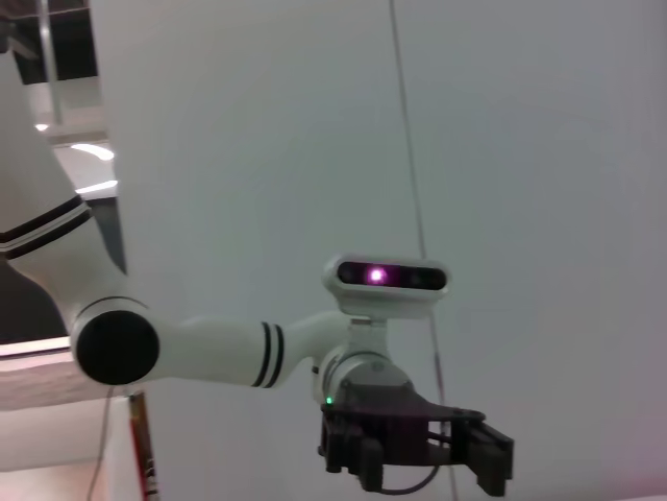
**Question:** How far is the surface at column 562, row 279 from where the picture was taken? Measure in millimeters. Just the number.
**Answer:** 853

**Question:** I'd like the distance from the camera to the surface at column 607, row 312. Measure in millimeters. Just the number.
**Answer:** 852

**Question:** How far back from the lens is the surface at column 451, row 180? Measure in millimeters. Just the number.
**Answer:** 855

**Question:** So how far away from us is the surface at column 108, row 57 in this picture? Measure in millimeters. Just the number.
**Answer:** 853

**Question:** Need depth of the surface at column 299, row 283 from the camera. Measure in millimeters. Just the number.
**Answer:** 857

